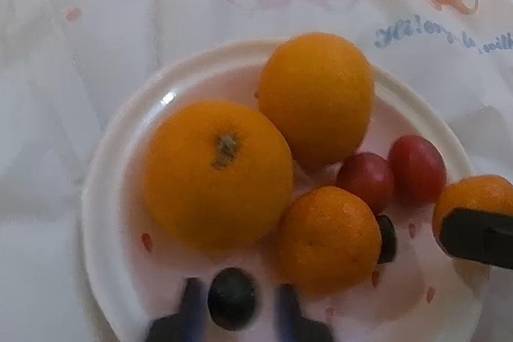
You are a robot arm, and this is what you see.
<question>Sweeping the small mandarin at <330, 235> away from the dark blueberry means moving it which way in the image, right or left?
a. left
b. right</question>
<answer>b. right</answer>
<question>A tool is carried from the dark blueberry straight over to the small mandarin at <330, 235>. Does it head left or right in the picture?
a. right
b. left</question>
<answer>a. right</answer>
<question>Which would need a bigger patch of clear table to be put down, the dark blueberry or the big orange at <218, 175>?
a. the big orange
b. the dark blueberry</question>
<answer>a. the big orange</answer>
